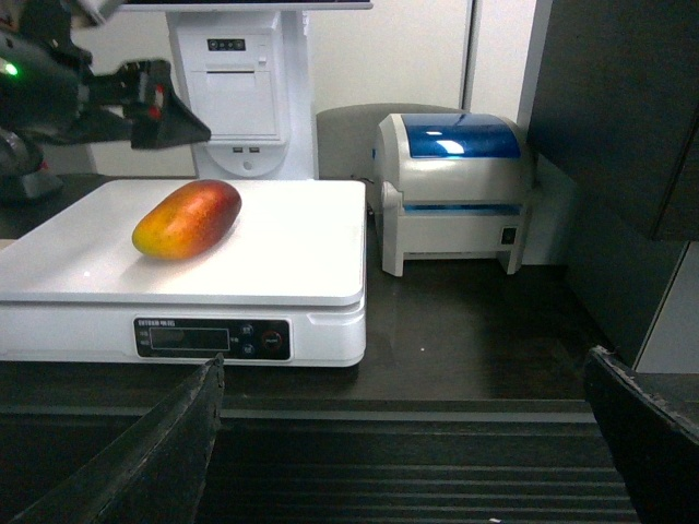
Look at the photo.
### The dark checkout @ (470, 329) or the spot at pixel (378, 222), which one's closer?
The dark checkout @ (470, 329)

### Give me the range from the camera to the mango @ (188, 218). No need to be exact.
Approx. 385mm

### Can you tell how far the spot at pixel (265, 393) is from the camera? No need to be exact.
Approx. 381mm

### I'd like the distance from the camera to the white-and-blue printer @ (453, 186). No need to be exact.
Approx. 488mm

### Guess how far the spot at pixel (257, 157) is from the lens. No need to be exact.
Approx. 650mm

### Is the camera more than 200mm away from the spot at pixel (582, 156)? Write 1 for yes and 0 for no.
1

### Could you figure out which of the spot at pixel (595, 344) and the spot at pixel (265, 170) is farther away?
The spot at pixel (265, 170)

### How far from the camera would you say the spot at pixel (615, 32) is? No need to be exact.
Approx. 321mm

